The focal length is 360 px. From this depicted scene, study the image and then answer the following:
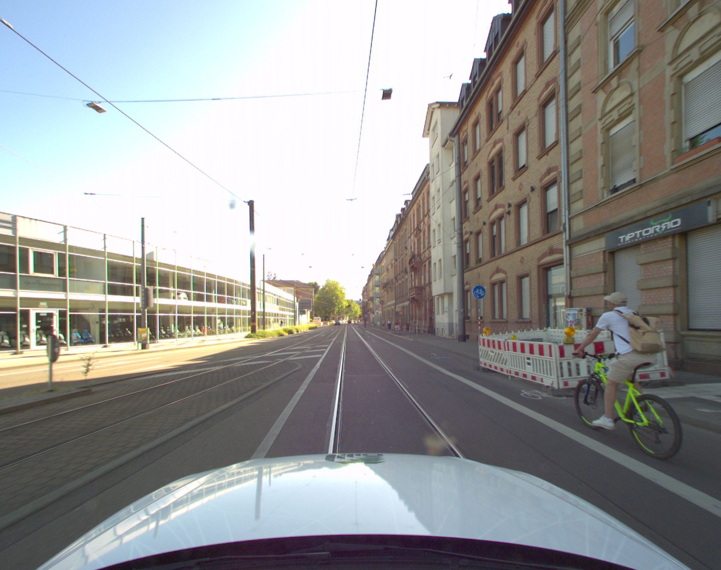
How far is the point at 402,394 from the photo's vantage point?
7.00 metres

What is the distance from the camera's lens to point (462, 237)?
24837mm

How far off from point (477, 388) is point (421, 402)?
1952mm

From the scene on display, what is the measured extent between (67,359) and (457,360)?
56.0ft

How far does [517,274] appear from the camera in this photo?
16900 millimetres

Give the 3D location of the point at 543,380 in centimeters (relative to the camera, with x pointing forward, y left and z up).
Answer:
(783, -403, -210)

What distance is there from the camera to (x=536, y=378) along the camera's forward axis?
802 cm

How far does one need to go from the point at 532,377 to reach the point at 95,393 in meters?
9.76

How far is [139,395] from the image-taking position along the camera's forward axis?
22.9 feet

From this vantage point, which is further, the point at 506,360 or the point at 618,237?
the point at 618,237

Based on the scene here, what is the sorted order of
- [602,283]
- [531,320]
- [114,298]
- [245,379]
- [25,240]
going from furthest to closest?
1. [114,298]
2. [25,240]
3. [531,320]
4. [602,283]
5. [245,379]

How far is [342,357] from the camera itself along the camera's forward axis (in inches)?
546

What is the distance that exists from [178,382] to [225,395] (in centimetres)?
223

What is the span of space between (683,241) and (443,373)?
21.4 ft

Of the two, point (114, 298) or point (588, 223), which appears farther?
point (114, 298)

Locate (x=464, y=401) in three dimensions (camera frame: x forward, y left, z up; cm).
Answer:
(641, -190, -211)

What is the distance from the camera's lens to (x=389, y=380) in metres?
8.59

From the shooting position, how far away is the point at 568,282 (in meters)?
12.9

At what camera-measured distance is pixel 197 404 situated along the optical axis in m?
6.16

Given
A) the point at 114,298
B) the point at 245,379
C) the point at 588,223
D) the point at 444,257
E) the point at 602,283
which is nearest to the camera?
the point at 245,379

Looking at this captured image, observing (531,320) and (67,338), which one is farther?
(67,338)

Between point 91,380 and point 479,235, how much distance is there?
802 inches

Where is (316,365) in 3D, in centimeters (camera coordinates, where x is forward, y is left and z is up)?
(1138, 143, -263)
